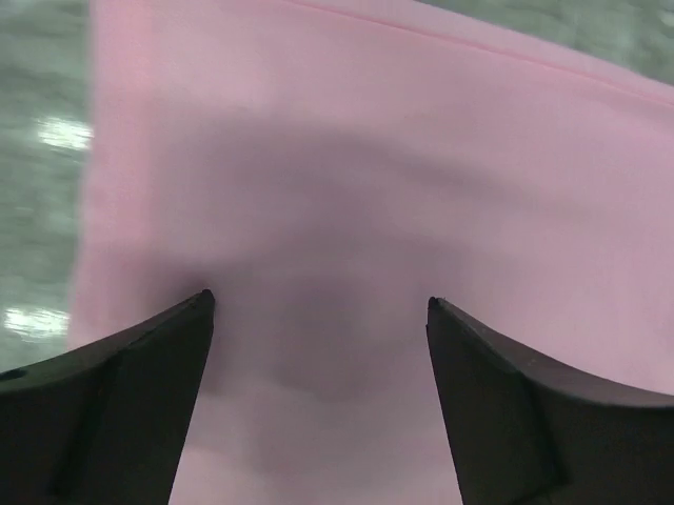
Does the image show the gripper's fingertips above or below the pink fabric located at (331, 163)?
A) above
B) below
B
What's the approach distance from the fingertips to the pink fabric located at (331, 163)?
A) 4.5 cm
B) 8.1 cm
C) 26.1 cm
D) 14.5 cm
A
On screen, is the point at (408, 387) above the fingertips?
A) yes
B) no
B
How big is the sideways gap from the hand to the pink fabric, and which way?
right by 0.4 cm
